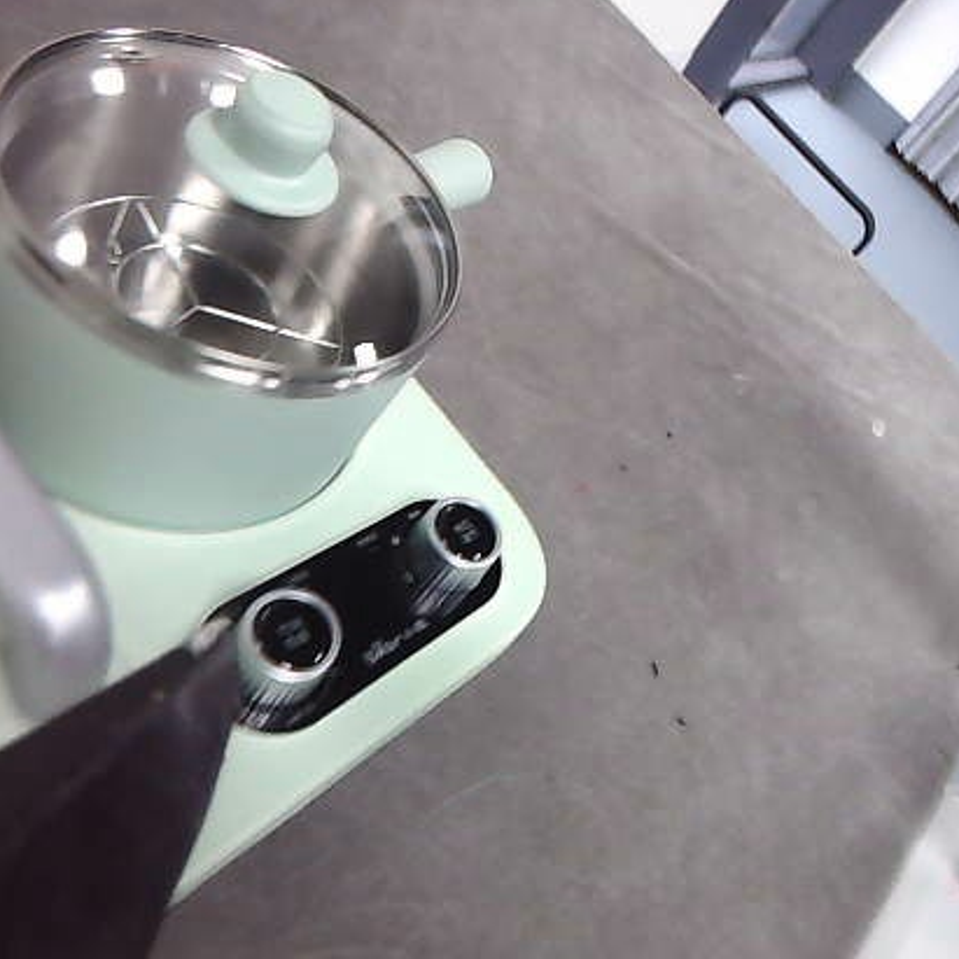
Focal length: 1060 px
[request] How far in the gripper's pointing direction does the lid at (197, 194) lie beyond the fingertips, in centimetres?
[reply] 24.5 cm.
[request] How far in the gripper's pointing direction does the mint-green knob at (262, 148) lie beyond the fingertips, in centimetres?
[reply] 23.1 cm.
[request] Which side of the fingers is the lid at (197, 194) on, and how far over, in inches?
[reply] 5.4 in left.
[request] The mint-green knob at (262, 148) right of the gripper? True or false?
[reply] False.
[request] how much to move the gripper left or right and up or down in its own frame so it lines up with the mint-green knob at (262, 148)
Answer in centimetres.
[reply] 10.9 cm left, then 2.9 cm up.
